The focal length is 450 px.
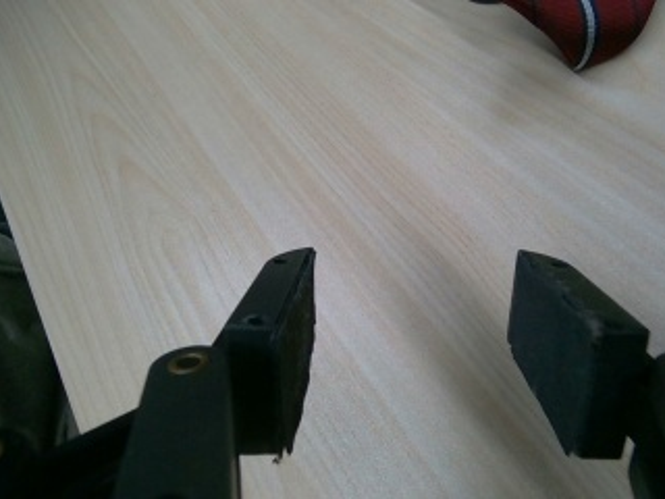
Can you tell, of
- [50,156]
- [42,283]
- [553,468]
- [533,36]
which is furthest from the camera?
[50,156]

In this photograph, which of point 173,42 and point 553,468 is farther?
point 173,42

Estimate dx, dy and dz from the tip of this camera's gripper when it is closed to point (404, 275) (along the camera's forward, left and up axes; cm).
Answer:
(4.2, -0.7, -0.2)

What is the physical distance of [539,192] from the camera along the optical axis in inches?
5.66

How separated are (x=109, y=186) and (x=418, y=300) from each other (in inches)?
6.42

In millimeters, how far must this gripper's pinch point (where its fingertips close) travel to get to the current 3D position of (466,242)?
47

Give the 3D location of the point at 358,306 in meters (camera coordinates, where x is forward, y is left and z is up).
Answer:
(0.157, -0.009, -0.020)

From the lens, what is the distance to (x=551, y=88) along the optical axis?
6.01 inches

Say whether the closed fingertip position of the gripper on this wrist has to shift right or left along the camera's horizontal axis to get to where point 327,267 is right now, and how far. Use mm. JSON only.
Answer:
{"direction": "left", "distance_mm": 20}

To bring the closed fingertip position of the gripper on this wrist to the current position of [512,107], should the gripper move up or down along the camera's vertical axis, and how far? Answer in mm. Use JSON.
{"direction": "up", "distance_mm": 57}

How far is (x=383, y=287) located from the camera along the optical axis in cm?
15.5

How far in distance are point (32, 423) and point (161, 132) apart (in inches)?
7.32

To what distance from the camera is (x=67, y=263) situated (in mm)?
221

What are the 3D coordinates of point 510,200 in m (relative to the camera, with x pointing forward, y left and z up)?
(0.147, -0.060, 0.016)

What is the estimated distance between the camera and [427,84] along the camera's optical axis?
173 millimetres

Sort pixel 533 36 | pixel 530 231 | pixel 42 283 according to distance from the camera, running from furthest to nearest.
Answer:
pixel 42 283
pixel 533 36
pixel 530 231

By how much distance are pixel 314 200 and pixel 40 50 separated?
228mm

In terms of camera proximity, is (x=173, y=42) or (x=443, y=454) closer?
(x=443, y=454)

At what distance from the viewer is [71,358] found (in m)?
0.201

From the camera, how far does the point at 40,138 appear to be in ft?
0.854

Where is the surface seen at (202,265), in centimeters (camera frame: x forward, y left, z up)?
(18.9, 5.2, -0.6)

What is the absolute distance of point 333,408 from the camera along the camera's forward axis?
14.9cm

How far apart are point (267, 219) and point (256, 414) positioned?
0.378ft

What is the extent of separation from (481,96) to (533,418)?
0.367 feet

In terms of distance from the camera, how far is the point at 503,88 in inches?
6.29

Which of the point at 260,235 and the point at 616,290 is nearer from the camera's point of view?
the point at 616,290

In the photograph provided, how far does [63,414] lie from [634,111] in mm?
334
